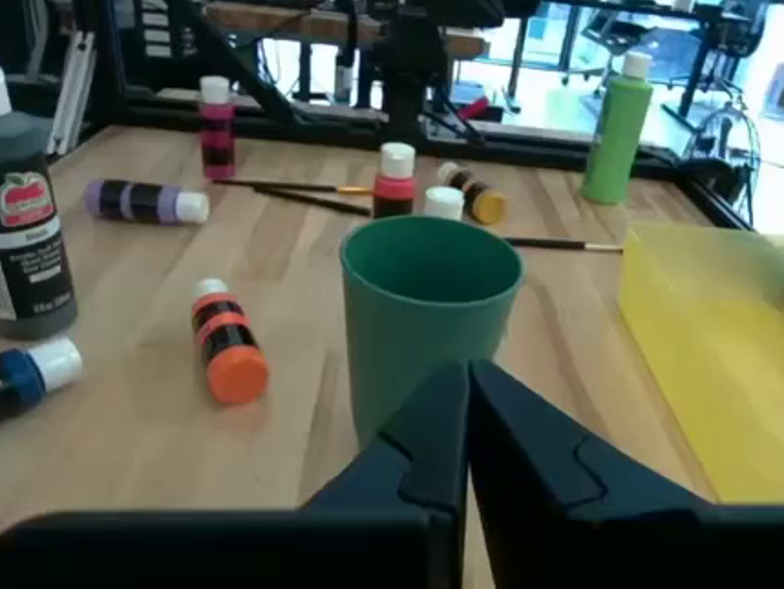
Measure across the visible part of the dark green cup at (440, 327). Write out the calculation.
Real size ≈ 7.1 cm
Edges: (348, 333), (505, 323)
Size in the image = √((505 - 348)² + (333 - 323)²) = 157 px
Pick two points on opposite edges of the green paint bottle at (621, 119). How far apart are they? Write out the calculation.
Real size ≈ 15.9 cm
Edges: (600, 201), (639, 54)
Size in the image = √((639 - 600)² + (201 - 54)²) = 152 px
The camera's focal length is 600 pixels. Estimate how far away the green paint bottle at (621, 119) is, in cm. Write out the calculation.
Distance from the camera = focal length × real size / size in the image = 600 × 15.9 / 152 = 62.8 cm
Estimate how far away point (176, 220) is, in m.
0.521
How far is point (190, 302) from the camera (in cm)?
43.0
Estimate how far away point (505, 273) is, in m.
0.292
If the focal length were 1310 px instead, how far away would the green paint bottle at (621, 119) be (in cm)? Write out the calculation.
Distance from the camera = focal length × real size / size in the image = 1310 × 15.9 / 152 = 137.0 cm
